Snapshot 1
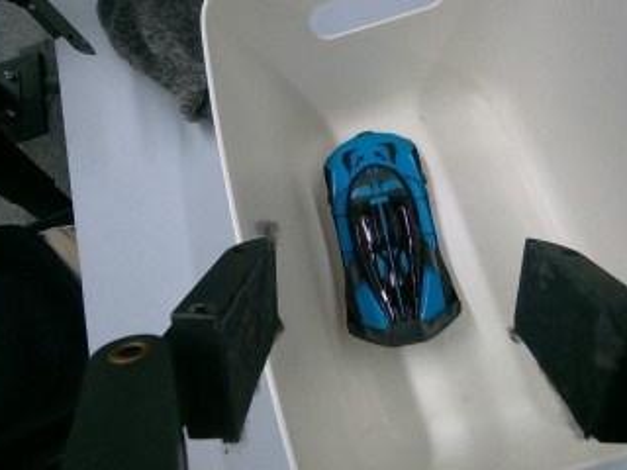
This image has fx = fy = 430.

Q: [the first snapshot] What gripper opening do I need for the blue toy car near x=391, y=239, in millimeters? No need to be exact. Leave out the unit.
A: 63
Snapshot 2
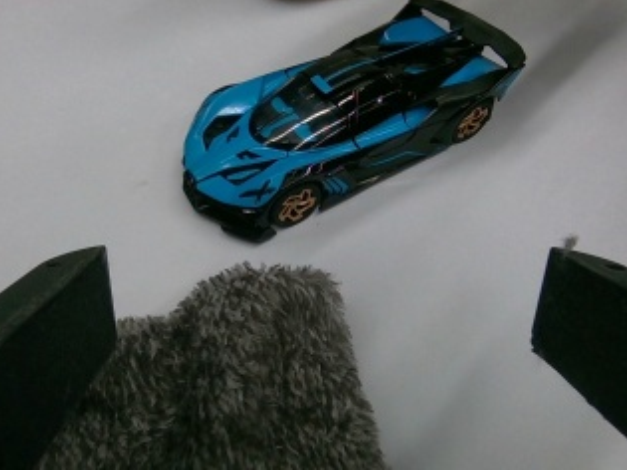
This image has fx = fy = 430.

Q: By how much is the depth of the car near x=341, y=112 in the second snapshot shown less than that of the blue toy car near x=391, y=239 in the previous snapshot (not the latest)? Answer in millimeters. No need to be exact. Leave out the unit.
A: 91
